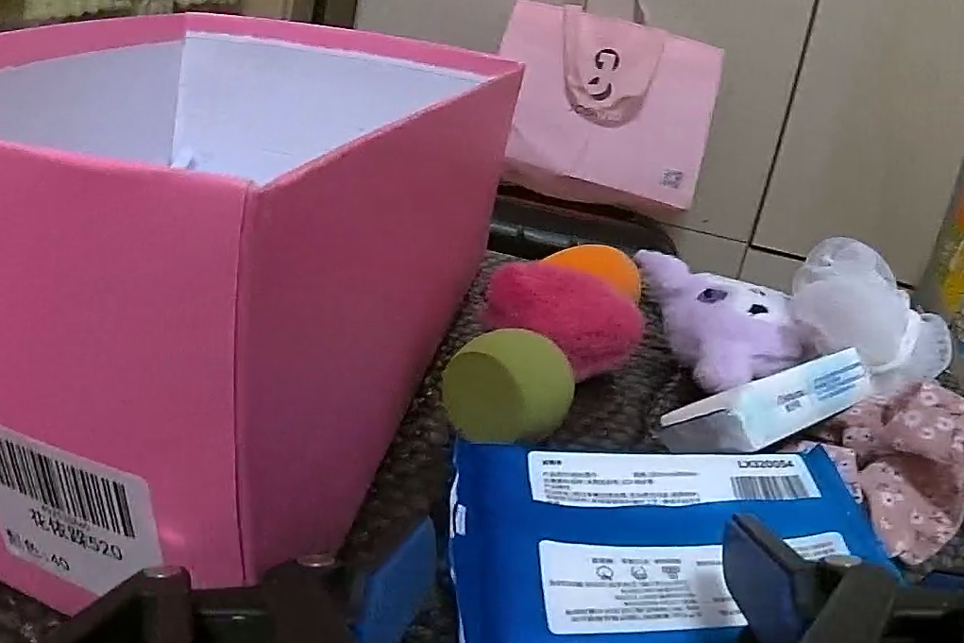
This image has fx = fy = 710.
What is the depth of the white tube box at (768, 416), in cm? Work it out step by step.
Physical span ≈ 2.2 cm
Endpoints: (754, 379), (778, 442)
Apparent span = √((778 - 754)² + (442 - 379)²) = 67 px
Depth = focal length × physical span / apparent span = 710 × 2.2 / 67 = 23.3 cm
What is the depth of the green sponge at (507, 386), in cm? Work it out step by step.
Physical span ≈ 4.4 cm
Endpoints: (441, 394), (572, 380)
Apparent span = √((572 - 441)² + (394 - 380)²) = 132 px
Depth = focal length × physical span / apparent span = 710 × 4.4 / 132 = 23.7 cm
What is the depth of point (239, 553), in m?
0.107
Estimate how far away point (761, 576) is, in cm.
12.2
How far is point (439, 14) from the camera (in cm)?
96.6
